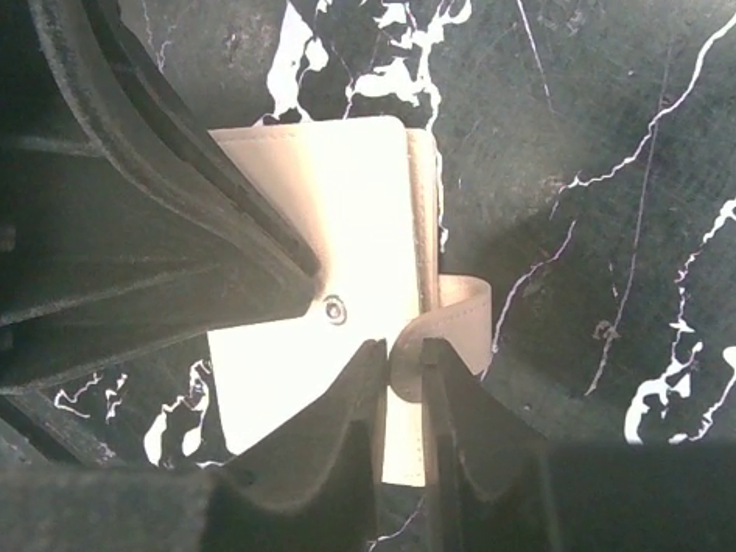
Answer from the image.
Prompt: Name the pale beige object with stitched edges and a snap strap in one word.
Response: Wallet

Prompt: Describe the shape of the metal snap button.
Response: Small and round

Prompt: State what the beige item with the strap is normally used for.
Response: Holding cards or money

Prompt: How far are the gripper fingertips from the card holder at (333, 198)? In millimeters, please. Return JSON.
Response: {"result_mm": 48}

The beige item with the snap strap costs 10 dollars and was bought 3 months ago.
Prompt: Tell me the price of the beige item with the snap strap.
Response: The beige item with the snap strap costs 10 dollars.

